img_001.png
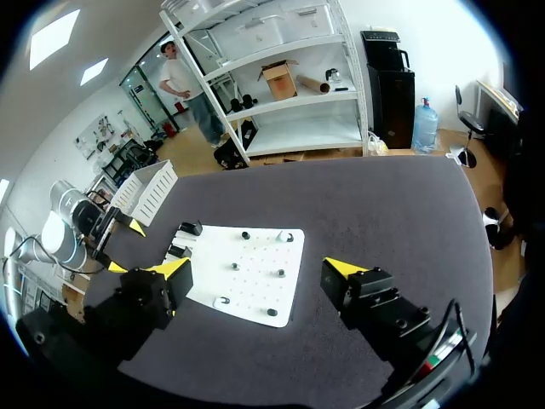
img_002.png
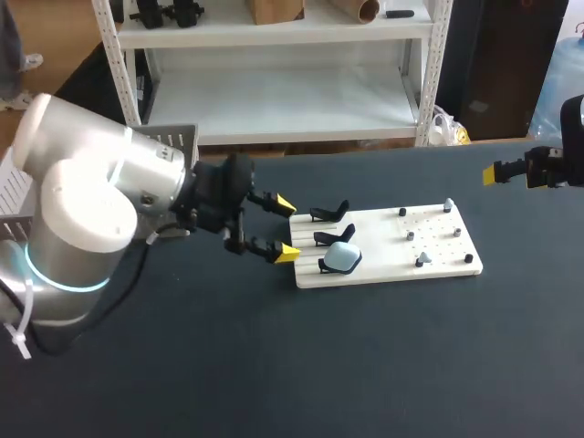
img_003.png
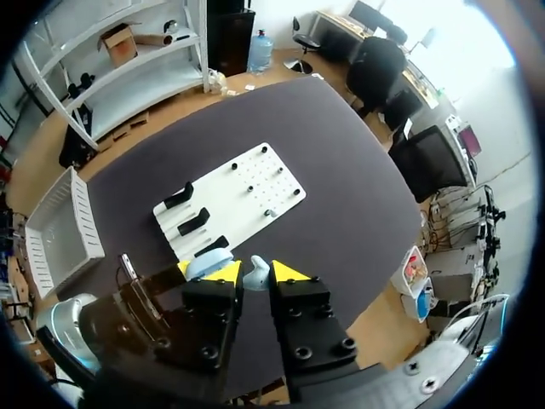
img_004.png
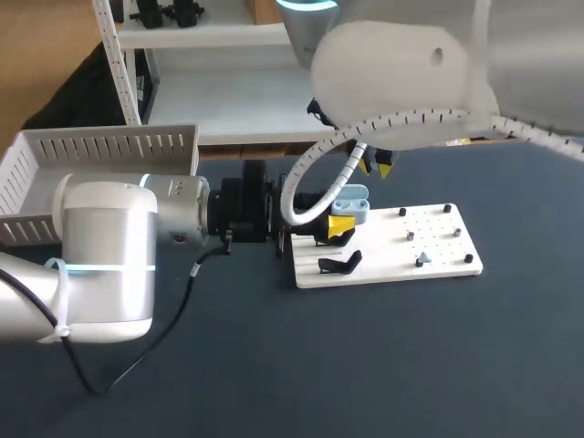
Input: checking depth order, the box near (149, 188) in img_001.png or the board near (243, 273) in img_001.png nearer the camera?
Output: The board.
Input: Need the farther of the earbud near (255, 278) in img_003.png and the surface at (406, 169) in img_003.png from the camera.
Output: That's the surface at (406, 169) in img_003.png.
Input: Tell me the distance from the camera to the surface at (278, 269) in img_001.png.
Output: 26 cm from the camera.
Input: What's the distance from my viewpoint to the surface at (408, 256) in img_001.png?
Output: The camera is 19 cm from the surface at (408, 256) in img_001.png.
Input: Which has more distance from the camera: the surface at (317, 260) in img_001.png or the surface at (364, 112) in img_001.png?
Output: The surface at (364, 112) in img_001.png is further away.
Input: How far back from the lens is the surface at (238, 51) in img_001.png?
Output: 123 cm or so.
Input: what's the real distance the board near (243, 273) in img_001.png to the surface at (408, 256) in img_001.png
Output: Somewhere around 26 cm.
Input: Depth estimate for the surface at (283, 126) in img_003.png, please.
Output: The surface at (283, 126) in img_003.png sits about 44 cm away.
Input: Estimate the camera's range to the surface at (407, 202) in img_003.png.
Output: It's 45 cm away.
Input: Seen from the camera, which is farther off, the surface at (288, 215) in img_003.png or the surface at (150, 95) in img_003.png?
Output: The surface at (150, 95) in img_003.png is deeper.
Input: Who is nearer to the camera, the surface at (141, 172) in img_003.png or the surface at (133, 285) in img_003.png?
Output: The surface at (133, 285) in img_003.png, I think.
